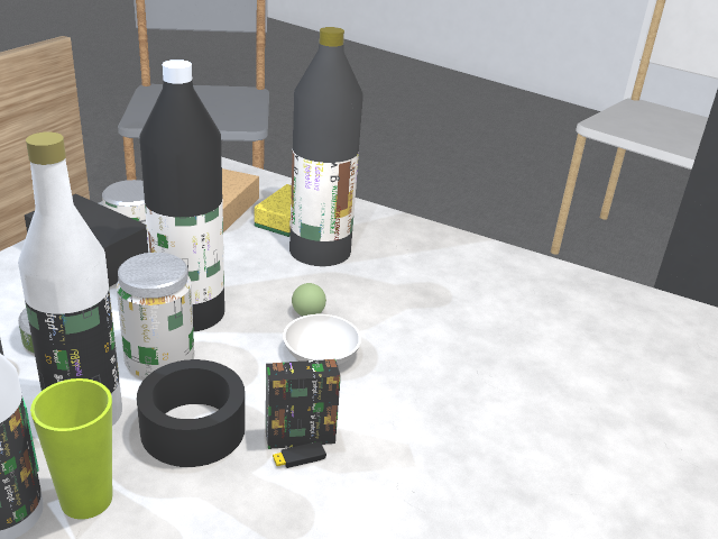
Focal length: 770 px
- Depth estimate for the bottle at <324, 155>, please.
(A) 120.1 inches
(B) 38.8 inches
(C) 68.2 inches
- (B) 38.8 inches
- Tell me which of the bowl at <322, 338> and the cup at <76, 447> sits nearer to the lens.
(A) the bowl
(B) the cup
- (B) the cup
- whether point <298, 179> is farther from the viewer than point <180, 16>
(A) No
(B) Yes
- (A) No
- Looking at this photo, what's the depth of point <241, 125>?
(A) 90.3 inches
(B) 51.1 inches
- (A) 90.3 inches
- Estimate how far the cup at <76, 447> lies from the bottle at <324, 155> in the physical scene.
(A) 9.7 inches
(B) 2.3 inches
(C) 19.8 inches
(D) 4.8 inches
- (C) 19.8 inches
- Guess how far point <139, 361> is from the lens.
(A) 20.7 inches
(B) 32.4 inches
(C) 13.2 inches
- (B) 32.4 inches
